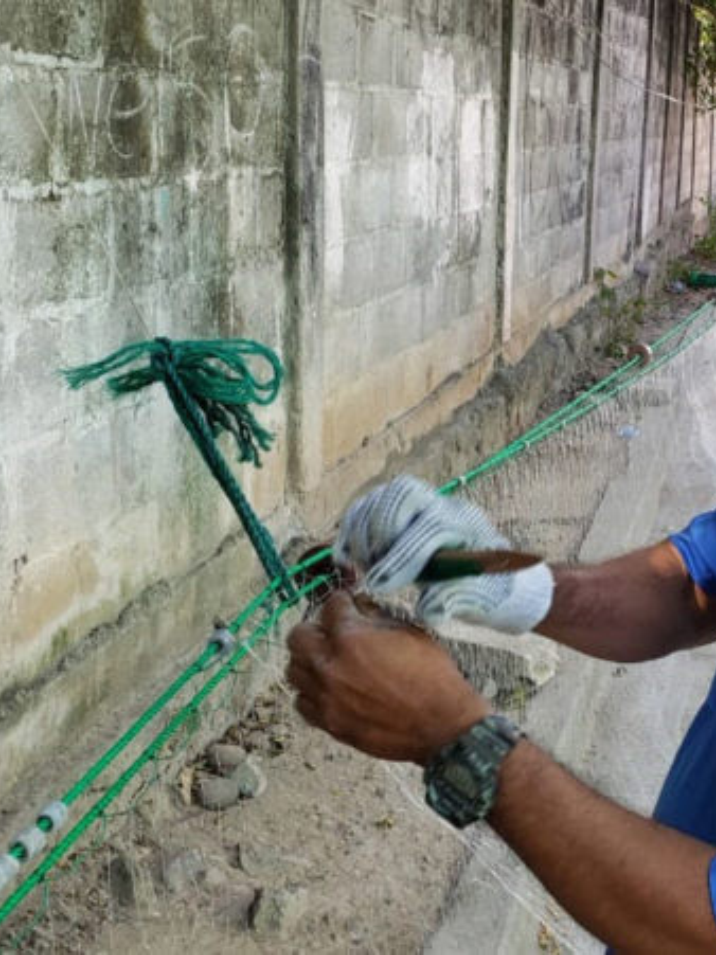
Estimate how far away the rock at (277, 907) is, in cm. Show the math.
Endpoints: (249, 909), (307, 909)
Physical span ≈ 11.9 cm
Span in pixels = 307 − 249 = 58 px
Focal length ≈ 1470 px
Distance from the camera = focal length × physical span / span in pixels = 1470 × 11.9 / 58 = 301.6 cm
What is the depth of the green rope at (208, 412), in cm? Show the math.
Endpoints: (64, 370), (295, 595)
Physical span ≈ 41.4 cm
Span in pixels = √((295 − 64)² + (595 − 370)²) = 322 px
Distance from the camera = focal length × physical span / span in pixels = 1470 × 41.4 / 322 = 189.0 cm
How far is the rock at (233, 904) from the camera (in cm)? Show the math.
Endpoints: (214, 897), (261, 897)
Physical span ≈ 10.0 cm
Span in pixels = 261 − 214 = 47 px
Distance from the camera = focal length × physical span / span in pixels = 1470 × 10.0 / 47 = 312.8 cm
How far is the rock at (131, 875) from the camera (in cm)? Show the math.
Endpoints: (131, 849), (131, 910)
Physical span ≈ 12.8 cm
Span in pixels = 910 − 849 = 61 px
Distance from the camera = focal length × physical span / span in pixels = 1470 × 12.8 / 61 = 308.5 cm
